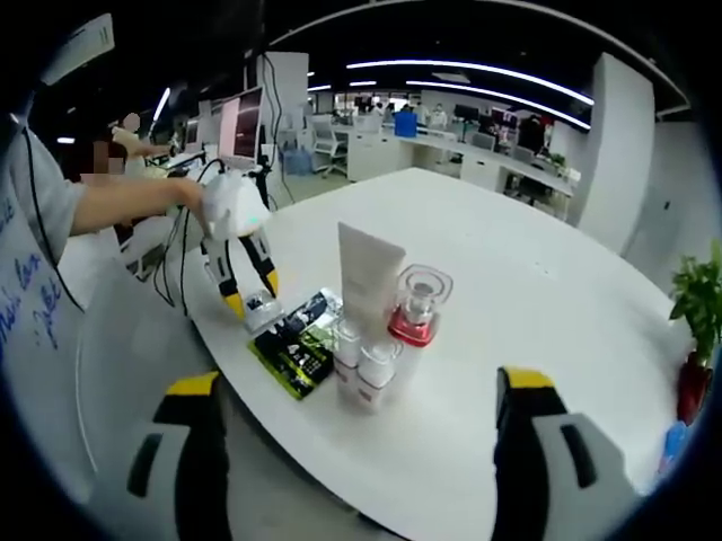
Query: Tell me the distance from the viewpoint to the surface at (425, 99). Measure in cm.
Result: 408.1 cm
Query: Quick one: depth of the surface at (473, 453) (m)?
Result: 0.179 m
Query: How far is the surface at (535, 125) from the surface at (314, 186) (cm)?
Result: 360.0 cm
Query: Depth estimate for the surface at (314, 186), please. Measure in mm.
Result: 2862 mm
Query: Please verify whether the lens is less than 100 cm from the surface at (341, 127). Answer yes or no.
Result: no
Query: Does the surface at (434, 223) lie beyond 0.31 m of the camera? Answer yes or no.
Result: yes
